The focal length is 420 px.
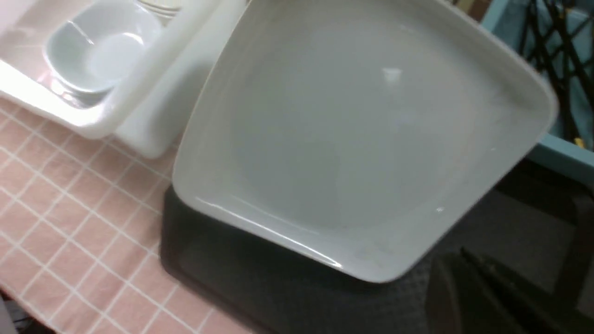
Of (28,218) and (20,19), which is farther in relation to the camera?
(20,19)

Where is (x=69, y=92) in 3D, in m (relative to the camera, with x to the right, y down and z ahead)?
(-0.254, -0.089, 0.455)

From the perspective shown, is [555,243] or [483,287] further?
[555,243]

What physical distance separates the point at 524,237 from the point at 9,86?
52.9 cm

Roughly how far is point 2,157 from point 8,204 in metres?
0.07

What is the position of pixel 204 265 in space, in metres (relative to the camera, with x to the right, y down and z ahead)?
(-0.110, 0.099, 0.458)

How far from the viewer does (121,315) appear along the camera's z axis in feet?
1.47

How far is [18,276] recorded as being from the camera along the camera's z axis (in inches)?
18.57

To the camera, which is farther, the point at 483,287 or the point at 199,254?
the point at 199,254

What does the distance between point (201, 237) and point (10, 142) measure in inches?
11.55

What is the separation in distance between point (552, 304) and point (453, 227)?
0.38 meters

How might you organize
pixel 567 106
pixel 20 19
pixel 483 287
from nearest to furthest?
pixel 483 287 < pixel 567 106 < pixel 20 19

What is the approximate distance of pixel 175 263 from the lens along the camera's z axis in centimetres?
45.8

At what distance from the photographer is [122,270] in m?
0.47

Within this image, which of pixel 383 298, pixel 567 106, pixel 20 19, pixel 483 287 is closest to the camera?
pixel 483 287

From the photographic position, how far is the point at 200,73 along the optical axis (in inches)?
19.33

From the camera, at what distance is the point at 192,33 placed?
41.1 cm

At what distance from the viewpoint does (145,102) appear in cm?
43.0

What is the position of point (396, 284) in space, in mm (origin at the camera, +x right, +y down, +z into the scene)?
(92, 111, 429)

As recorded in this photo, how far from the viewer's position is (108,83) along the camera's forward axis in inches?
18.08

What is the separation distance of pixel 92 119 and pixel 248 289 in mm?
224

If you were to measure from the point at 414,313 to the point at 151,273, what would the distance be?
0.28 m

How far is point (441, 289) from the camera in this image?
3.81 inches
